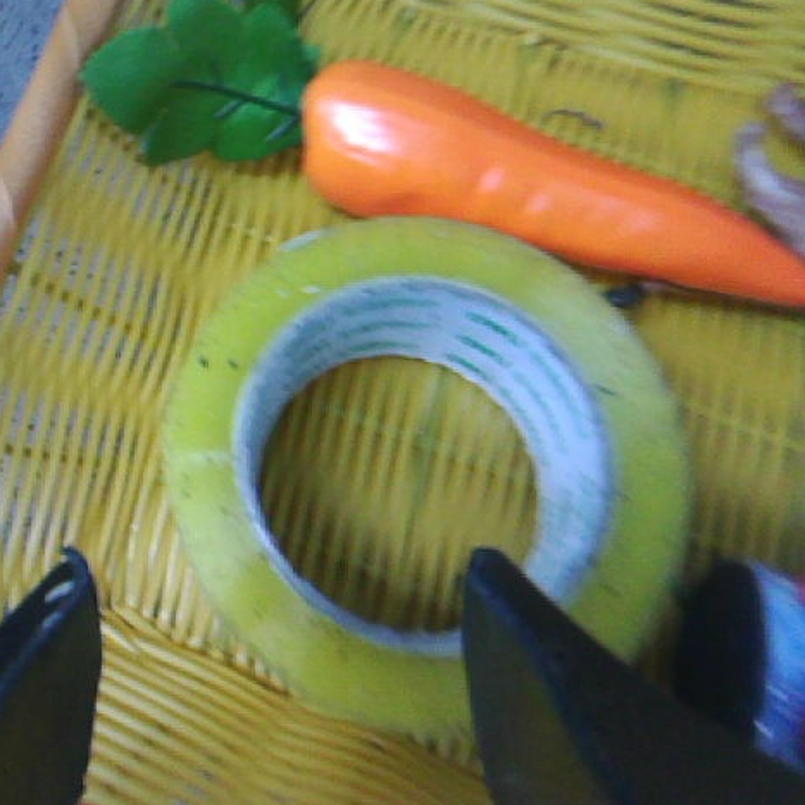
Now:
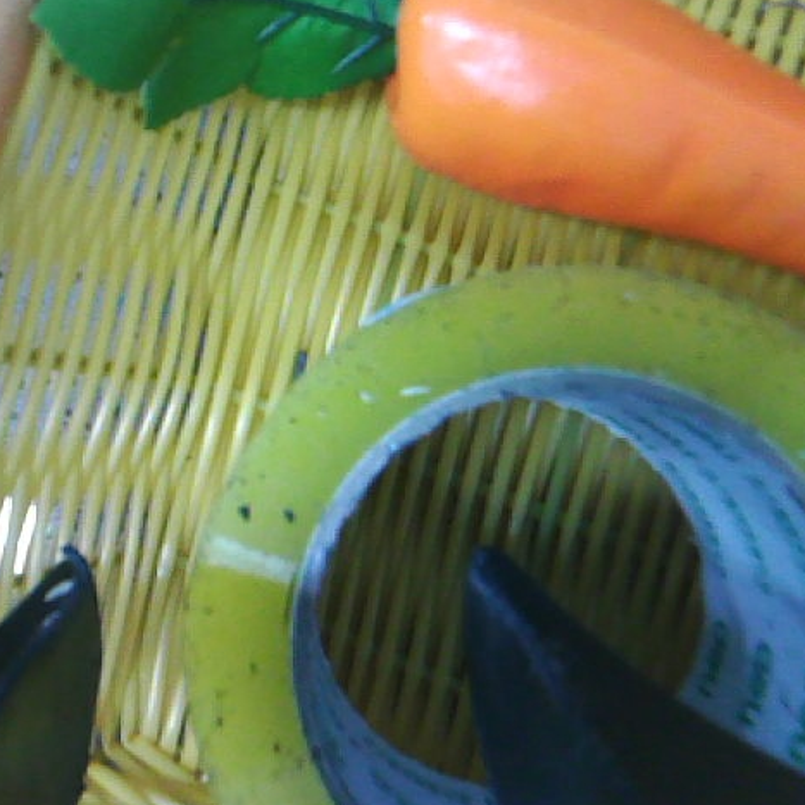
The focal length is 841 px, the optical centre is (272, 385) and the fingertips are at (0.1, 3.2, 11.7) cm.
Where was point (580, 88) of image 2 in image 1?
[418, 135]
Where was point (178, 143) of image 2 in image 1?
[164, 185]
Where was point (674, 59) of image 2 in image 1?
[475, 120]
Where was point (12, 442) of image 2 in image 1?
[49, 349]
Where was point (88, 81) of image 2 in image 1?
[109, 125]
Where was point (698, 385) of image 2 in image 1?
[489, 286]
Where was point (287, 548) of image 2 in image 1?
[231, 385]
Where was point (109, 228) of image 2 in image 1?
[118, 226]
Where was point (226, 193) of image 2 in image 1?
[197, 222]
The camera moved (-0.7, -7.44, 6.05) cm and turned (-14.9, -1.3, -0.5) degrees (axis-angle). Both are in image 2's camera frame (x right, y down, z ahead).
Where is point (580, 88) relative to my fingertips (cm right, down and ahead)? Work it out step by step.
Same point in image 1: (418, 135)
Lens distortion: small
Without the rotation = (418, 135) rotated by (14.9, 1.3, 0.5) degrees = (461, -130)
Shift in y = -130 - 88 = -218 px
Pixels from centre = -130 - 385 = -515 px
Depth = (focal length · move down - pixels from centre · move ahead) / shift = (841 · (-7.44) - (-515) · 6.05) / (-218) = (-6257.04 - (-3115.75)) / (-218) = -3141.29 / (-218) = 14.4 cm
Right of the camera = (x - centre x) · depth / focal length = (580 - 272) · 14.4 / 841 = 5.3 cm
Down from the camera = (y - centre y) · depth / focal length = (88 - 385) · 14.4 / 841 = -5.1 cm
From the fingertips = (right, down, depth) - fingertips = (5.3, -5.1, 14.4) - (0.1, 3.2, 11.7) = (5.2, -8.3, 2.7) cm
Is that point where the fingertips would close? no
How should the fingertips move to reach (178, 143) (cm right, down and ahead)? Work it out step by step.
Same point in image 1: (164, 185)
Lens distortion: small
Without the rotation = (164, 185) rotated by (14.9, 1.3, 0.5) degrees = (176, -67)
Shift in y = -67 - 143 = -210 px
Pixels from centre = -67 - 385 = -452 px
Depth = (focal length · move down - pixels from centre · move ahead) / shift = (841 · (-7.44) - (-452) · 6.05) / (-210) = (-6257.04 - (-2734.6)) / (-210) = -3522.44 / (-210) = 16.8 cm
Right of the camera = (x - centre x) · depth / focal length = (178 - 272) · 16.8 / 841 = -1.9 cm
Down from the camera = (y - centre y) · depth / focal length = (143 - 385) · 16.8 / 841 = -4.8 cm
From the fingertips = (right, down, depth) - fingertips = (-1.9, -4.8, 16.8) - (0.1, 3.2, 11.7) = (-2.0, -8.0, 5.1) cm
Is that point where the fingertips would close? no
